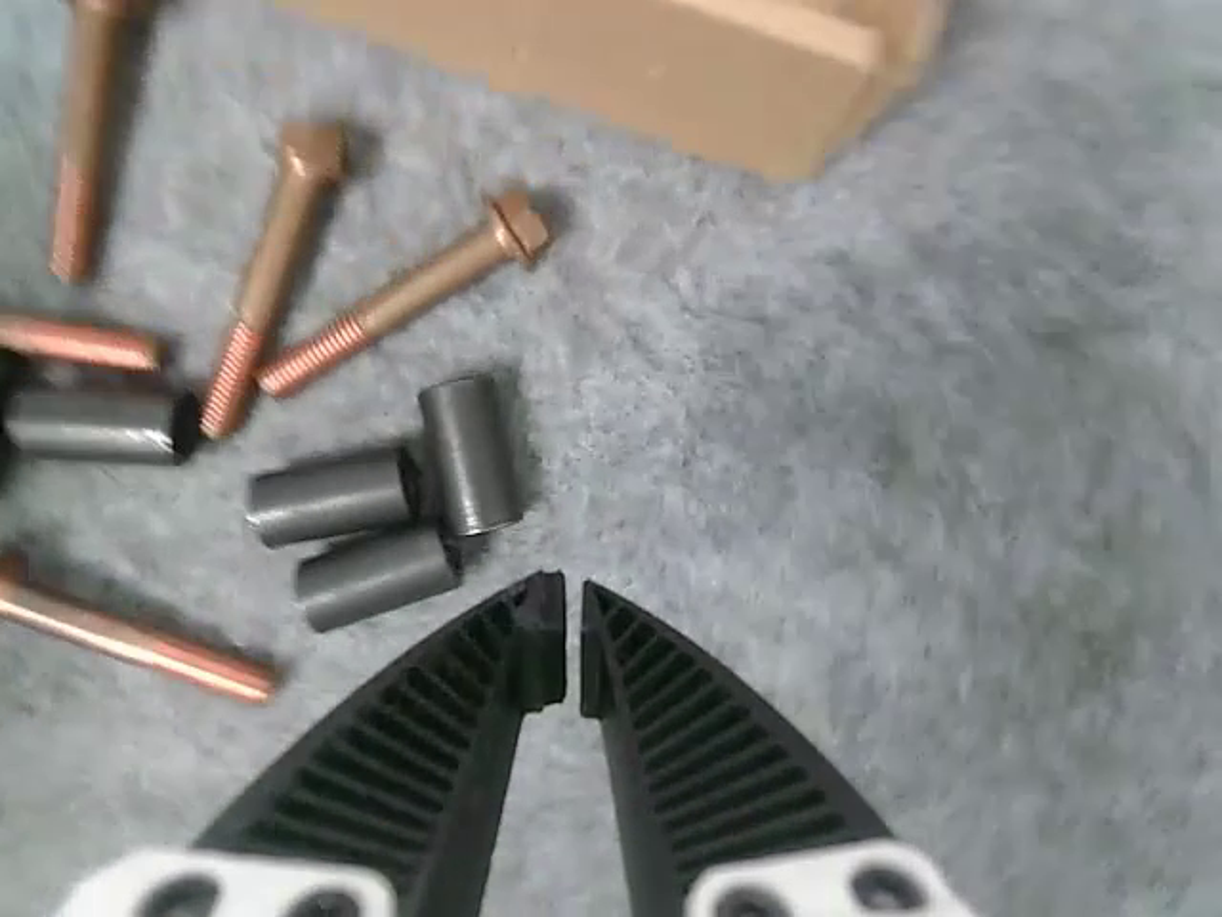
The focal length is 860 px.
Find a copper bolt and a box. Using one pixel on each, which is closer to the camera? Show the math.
Copper bolt: pixel (516, 230), depth ≈ 19.2 cm
Box: pixel (760, 86), depth ≈ 15.9 cm
Comparison: 15.9 < 19.2
Answer: box
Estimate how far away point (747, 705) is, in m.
0.102
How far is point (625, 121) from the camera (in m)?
0.201
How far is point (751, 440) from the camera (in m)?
0.209
